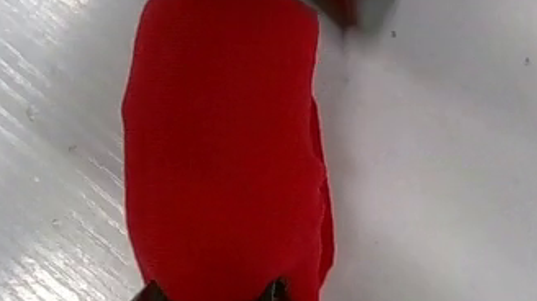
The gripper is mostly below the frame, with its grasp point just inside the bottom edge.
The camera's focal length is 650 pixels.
**I need to know whether the red sock at (228,200) is less than 3 inches from the hand's fingertips.**
Yes

